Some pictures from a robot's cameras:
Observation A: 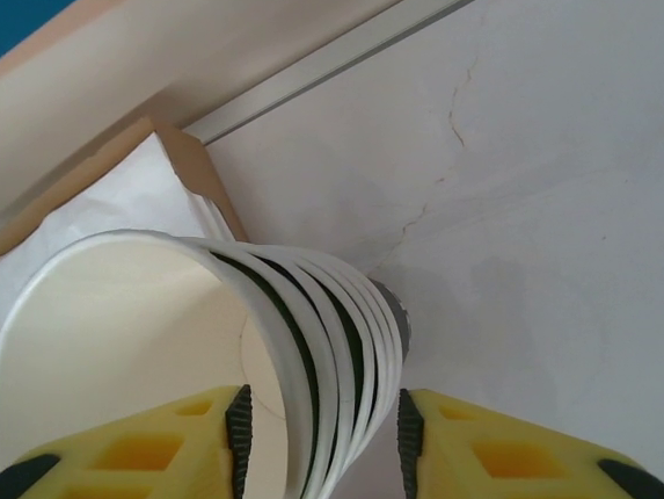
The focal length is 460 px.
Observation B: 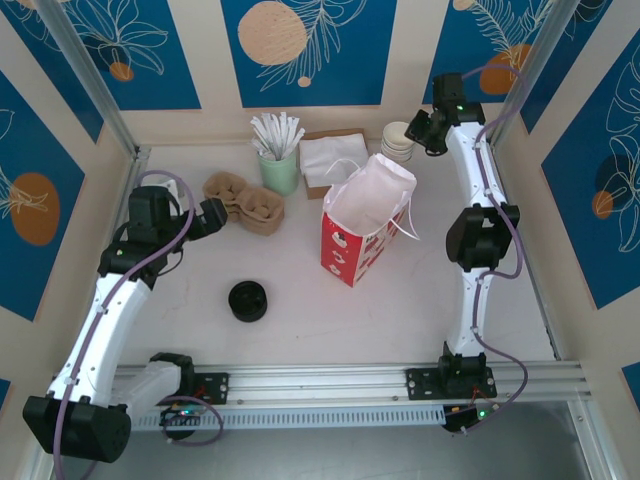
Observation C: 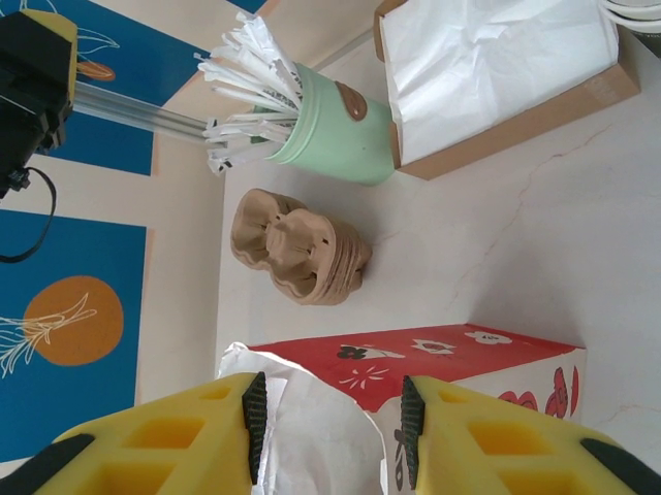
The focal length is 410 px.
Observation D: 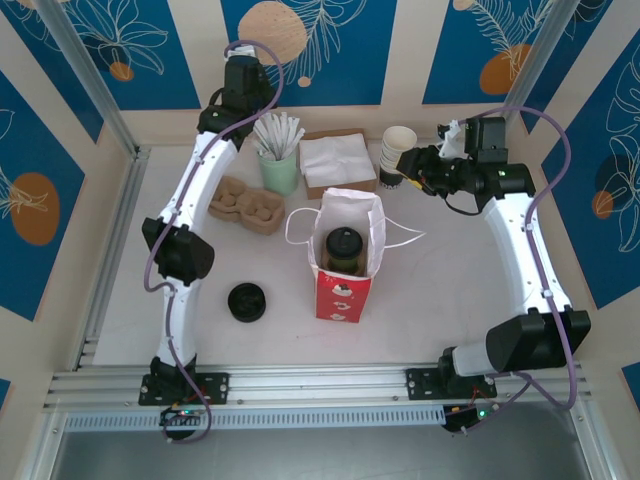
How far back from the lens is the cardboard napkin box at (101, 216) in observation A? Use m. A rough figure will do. 0.32 meters.
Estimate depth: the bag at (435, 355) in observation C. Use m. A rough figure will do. 0.25 meters.
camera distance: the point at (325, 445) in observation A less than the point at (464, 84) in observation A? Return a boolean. True
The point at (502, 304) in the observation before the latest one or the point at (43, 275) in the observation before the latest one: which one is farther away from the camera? The point at (43, 275) in the observation before the latest one.
